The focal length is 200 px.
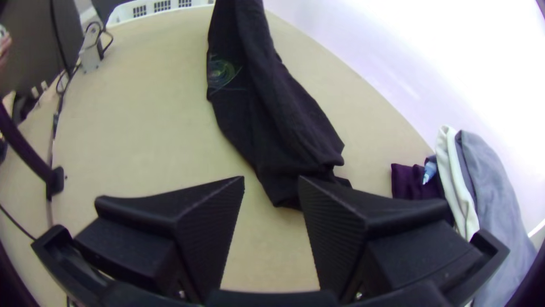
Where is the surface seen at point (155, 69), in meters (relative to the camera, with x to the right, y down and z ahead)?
(-0.255, -0.133, 0.353)

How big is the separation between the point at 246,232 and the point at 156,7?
1.163 m

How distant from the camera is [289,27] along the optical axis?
2.118 feet

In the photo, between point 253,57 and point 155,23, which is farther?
point 155,23

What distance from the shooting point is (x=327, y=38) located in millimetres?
699

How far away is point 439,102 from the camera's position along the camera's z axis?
0.416 m

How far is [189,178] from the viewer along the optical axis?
0.755 feet

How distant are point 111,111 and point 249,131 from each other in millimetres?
261

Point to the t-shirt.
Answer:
[279, 125]

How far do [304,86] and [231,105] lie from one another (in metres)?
0.172

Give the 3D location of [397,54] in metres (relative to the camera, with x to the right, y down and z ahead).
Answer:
(0.392, -0.238, 0.490)

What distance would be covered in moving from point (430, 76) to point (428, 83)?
0.070 ft

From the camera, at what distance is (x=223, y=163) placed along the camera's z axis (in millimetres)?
256

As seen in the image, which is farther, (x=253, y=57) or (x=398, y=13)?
(x=398, y=13)

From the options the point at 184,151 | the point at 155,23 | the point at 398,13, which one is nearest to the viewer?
the point at 184,151

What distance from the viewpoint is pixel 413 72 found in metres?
0.466

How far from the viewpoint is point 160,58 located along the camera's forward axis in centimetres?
38.1

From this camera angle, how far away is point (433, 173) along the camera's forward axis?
0.233 metres
